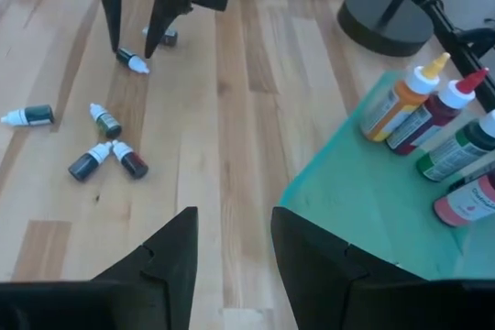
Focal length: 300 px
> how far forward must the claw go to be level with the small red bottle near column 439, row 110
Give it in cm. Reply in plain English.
21.3 cm in the pointing direction.
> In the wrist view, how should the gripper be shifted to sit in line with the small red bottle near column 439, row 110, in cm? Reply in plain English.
Adjust 23.1 cm right and 0.3 cm up.
